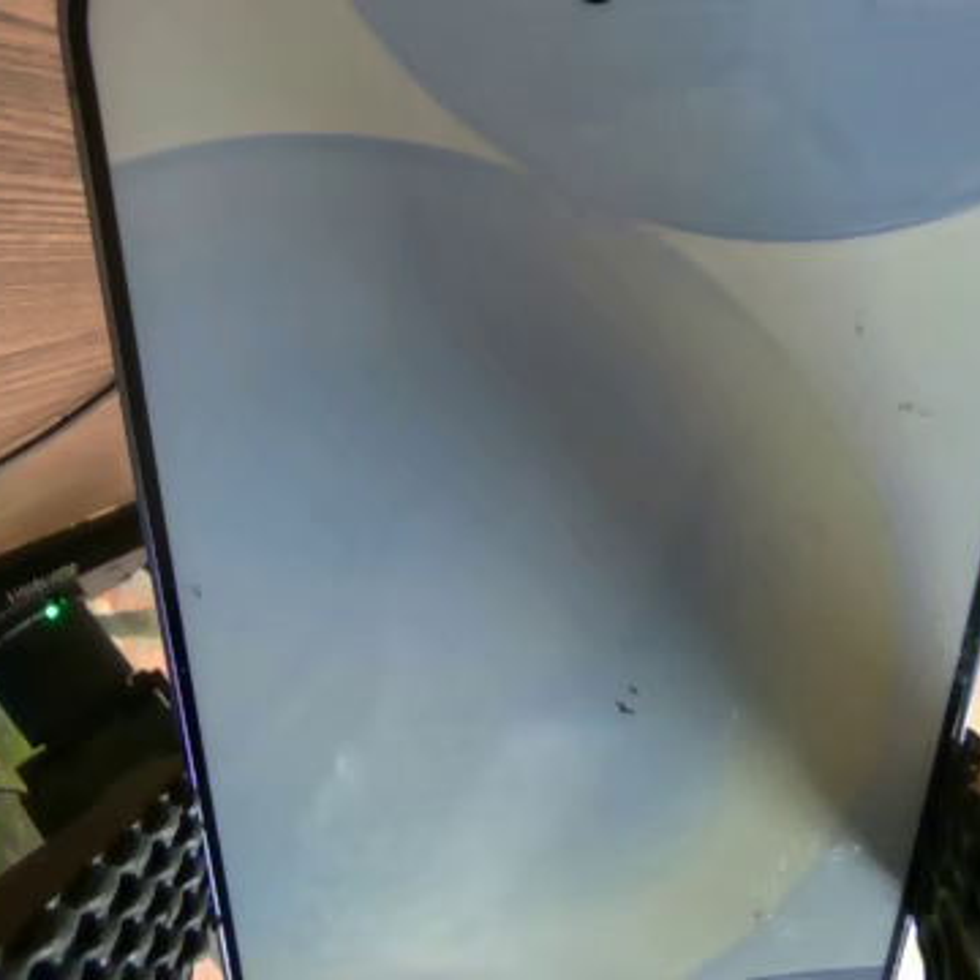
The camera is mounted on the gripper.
Q: Compute the x-y correction (tool frame, no approach) needed to point the gripper at the phone at (592, 273).
A) 6 millimetres to the right and 57 millimetres up B) 6 millimetres to the right and 57 millimetres down
A: A
Q: What distance is the phone at (592, 273) from the camera at?
A) 68 millimetres B) 37 millimetres
A: A
